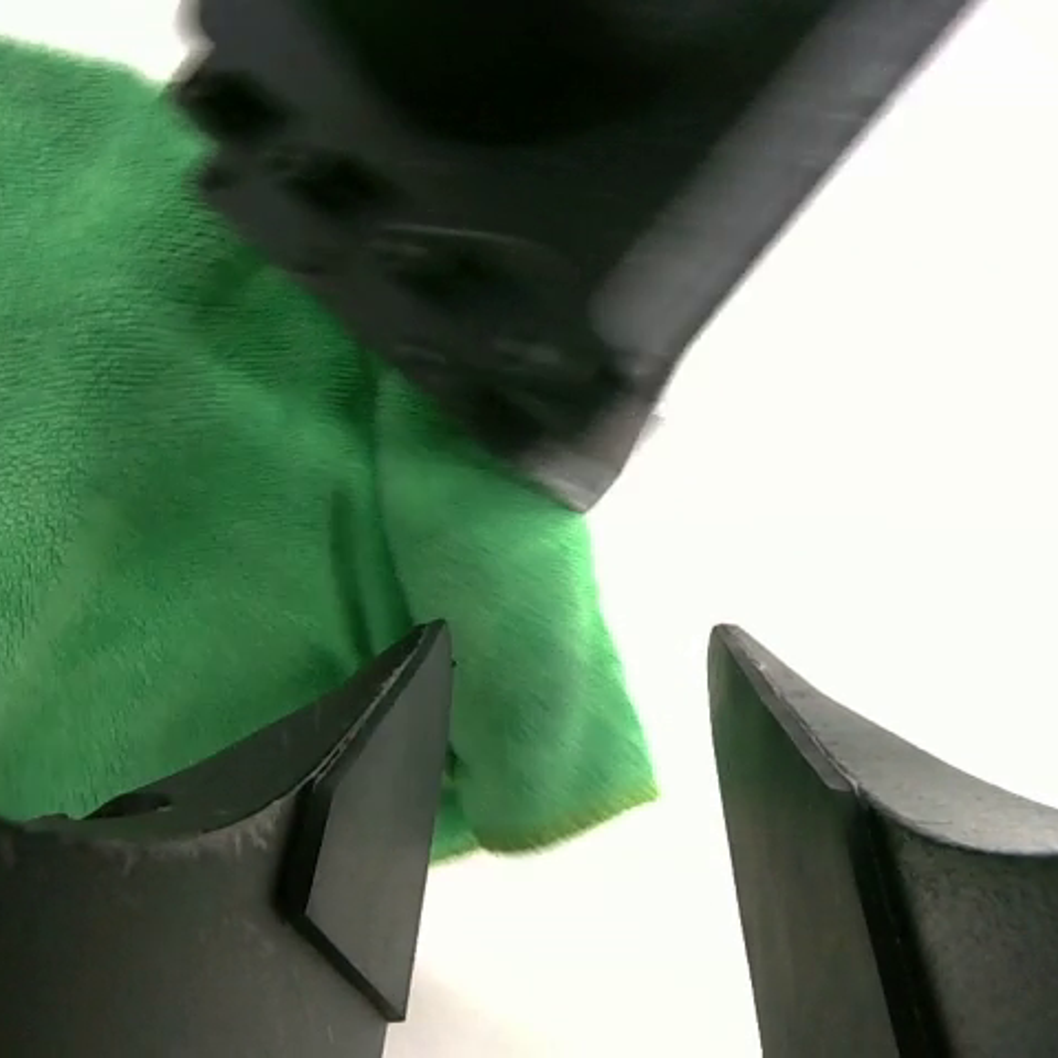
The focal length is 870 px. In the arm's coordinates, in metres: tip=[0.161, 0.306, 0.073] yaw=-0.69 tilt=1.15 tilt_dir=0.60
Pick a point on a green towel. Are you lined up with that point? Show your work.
Green towel: pixel (159, 505)
Where the gripper would land, going straight down: (536, 652)
Gap right in the image ≈ -0.063 m
Gap up in the image ≈ 0.024 m
Image right, in the arm's axes = (cos(yaw), sin(yaw)) = (cos(-0.69), sin(-0.69)) = (0.771, -0.637)
Image up, in the arm's axes = (-sin(yaw), cos(yaw)) = (0.637, 0.771)
Move = gap right × image right + gap up × image up = -0.063 × (0.771, -0.637) + 0.024 × (0.637, 0.771) = (-0.033, 0.059) m
Goal = tip + move = (0.161, 0.306) + (-0.033, 0.059) = (0.128, 0.365) m
Distance to move = √((-0.033)² + 0.059²) = 0.068 m
Lined up (within 0.02 m)? 0.068 ≥ 0.02, so no
